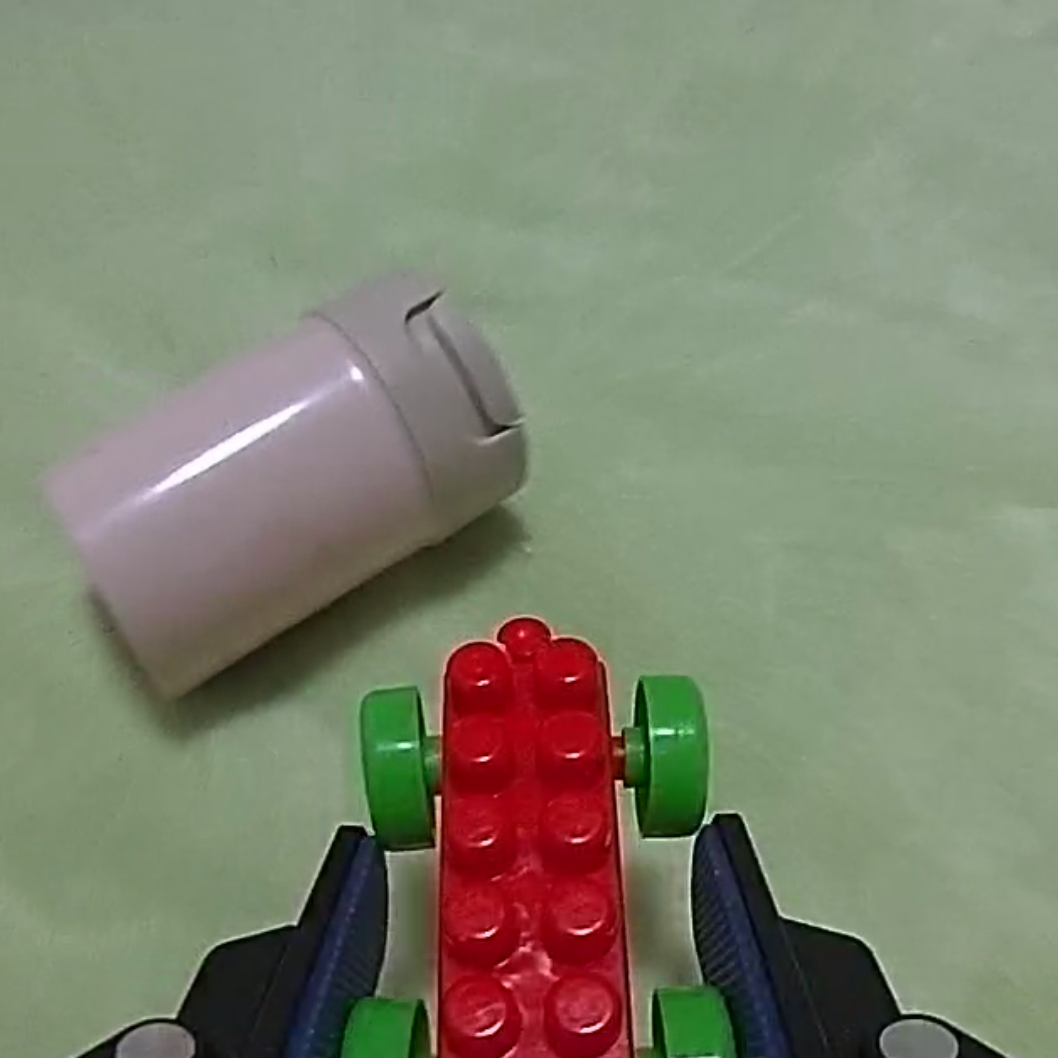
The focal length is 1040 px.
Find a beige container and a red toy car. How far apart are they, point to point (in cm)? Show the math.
Beige container: at (282, 499), depth ≈ 15.6 cm
Red toy car: at (534, 929), depth ≈ 9.9 cm
Offset in the image plane ≈ 6.2 cm
Depth offset = 15.6 - 9.9 = 5.7 cm
Total distance = sqrt(offset in the image plane^2 + depth offset^2) = sqrt(6.2^2 + 5.7^2) = 8.4 cm
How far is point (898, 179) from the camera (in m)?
0.271
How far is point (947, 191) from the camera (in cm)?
26.8
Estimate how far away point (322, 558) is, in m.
0.163
